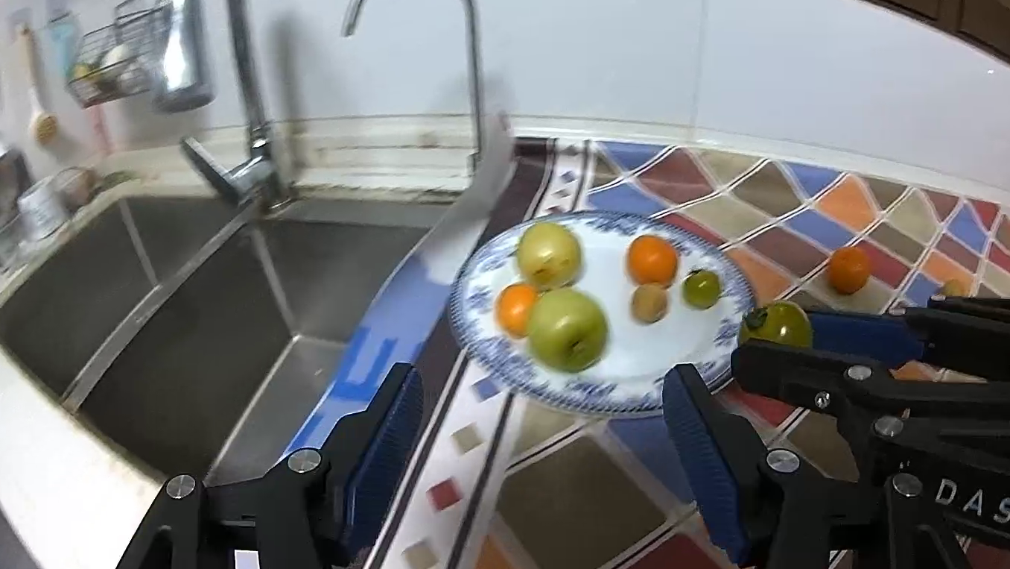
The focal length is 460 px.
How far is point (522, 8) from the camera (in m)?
0.43
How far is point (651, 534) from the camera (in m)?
0.18
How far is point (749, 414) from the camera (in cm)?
24.2
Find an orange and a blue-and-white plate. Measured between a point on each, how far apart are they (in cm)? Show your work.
Orange: pixel (649, 256), depth ≈ 32.4 cm
Blue-and-white plate: pixel (624, 381), depth ≈ 25.8 cm
Gap in the image plane ≈ 7.8 cm
Depth gap = 32.4 - 25.8 = 6.6 cm
Distance = √(gap in the image plane² + depth gap²) = √(7.8² + 6.6²) = 10.2 cm
